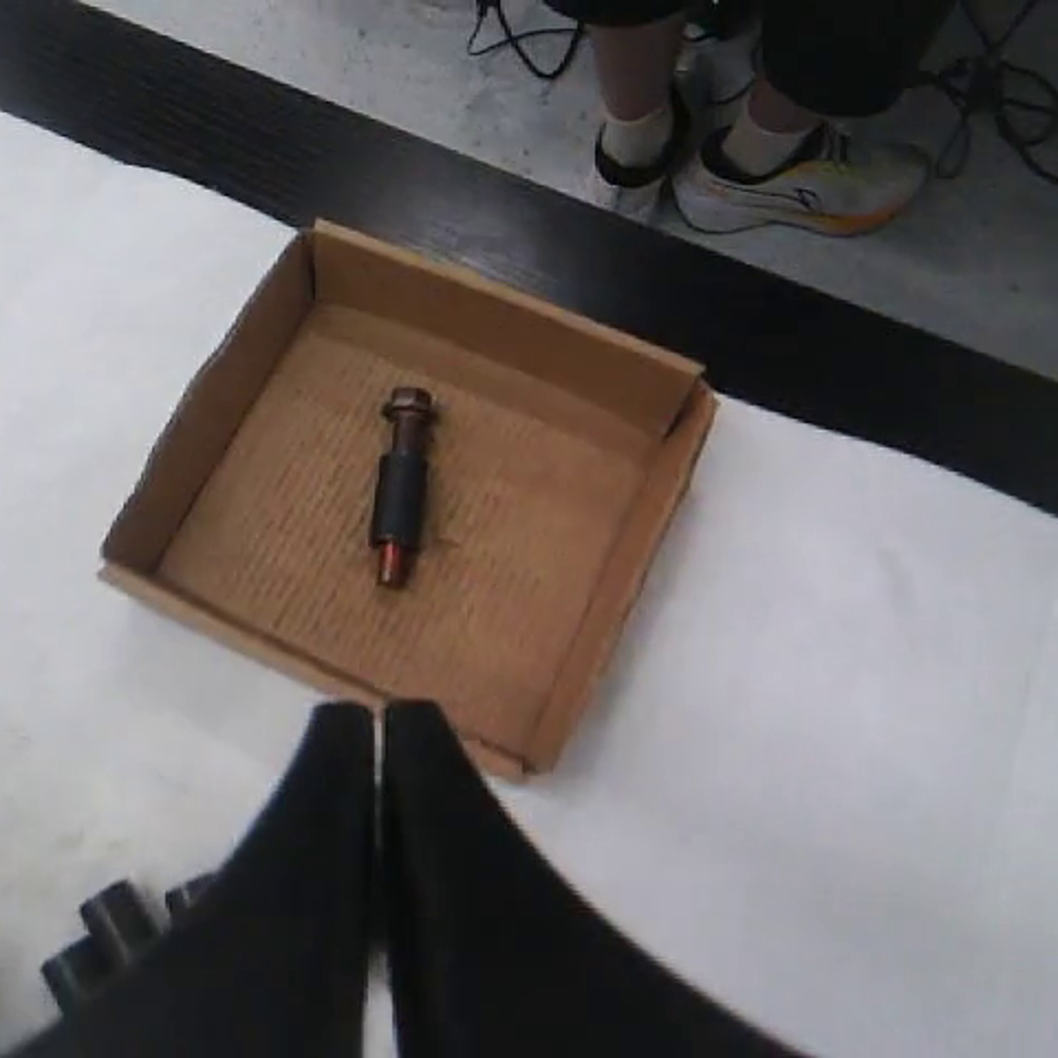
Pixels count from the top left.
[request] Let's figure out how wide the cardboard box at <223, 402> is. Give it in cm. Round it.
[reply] Roughly 17cm
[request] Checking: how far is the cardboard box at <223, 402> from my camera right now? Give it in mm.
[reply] Roughly 407mm
